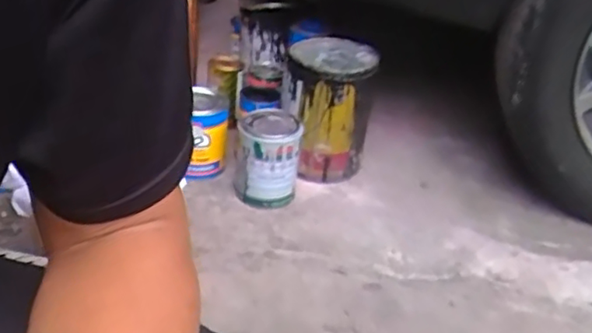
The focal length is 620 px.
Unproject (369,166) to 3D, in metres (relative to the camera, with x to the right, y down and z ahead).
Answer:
(0.138, 0.001, 1.166)

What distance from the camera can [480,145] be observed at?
116.4 cm

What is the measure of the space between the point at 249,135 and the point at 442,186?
0.397m

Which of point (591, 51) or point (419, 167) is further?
point (419, 167)

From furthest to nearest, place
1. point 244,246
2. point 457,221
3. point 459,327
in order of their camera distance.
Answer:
1. point 457,221
2. point 244,246
3. point 459,327

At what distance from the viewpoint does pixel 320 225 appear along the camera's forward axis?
39.67 inches

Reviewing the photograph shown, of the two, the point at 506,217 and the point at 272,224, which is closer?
the point at 272,224

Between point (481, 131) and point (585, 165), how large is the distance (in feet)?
0.628

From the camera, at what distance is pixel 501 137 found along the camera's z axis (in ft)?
3.672

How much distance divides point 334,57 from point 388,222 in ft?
0.981

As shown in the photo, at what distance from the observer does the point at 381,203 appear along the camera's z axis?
1068mm

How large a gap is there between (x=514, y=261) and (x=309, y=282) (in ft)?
1.084

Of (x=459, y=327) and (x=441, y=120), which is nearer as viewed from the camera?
(x=459, y=327)

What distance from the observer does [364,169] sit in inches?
45.85

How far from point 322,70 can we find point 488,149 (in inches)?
14.14

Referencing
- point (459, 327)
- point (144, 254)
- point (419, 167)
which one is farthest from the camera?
point (419, 167)

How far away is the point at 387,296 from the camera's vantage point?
2.916 feet

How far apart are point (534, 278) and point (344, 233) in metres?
0.294

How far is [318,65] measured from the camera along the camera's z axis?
3.408 feet

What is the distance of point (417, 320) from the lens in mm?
868

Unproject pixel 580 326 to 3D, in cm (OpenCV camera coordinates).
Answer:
(38.6, 21.7, 85.3)

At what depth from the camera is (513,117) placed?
42.35 inches

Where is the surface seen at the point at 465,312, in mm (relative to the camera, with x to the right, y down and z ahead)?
(241, 207, 889)
